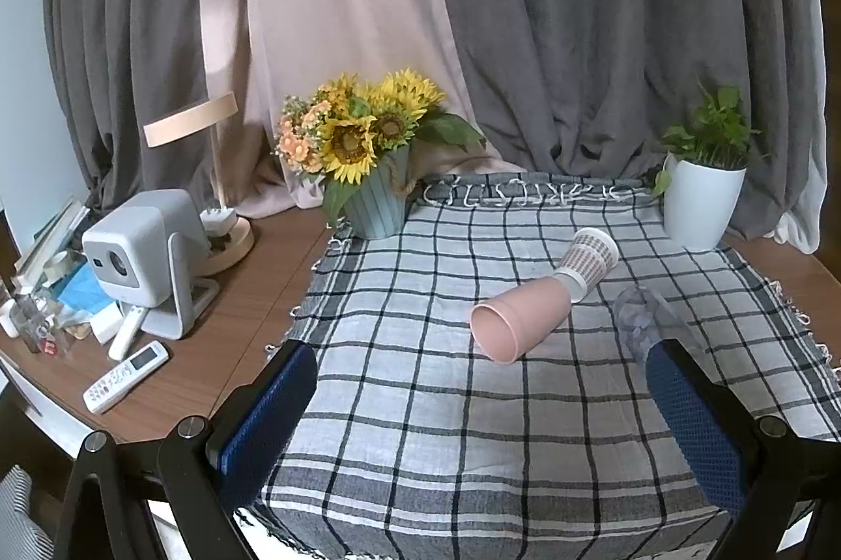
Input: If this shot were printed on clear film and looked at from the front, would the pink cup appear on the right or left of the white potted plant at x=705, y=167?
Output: left
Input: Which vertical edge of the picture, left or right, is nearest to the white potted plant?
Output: right
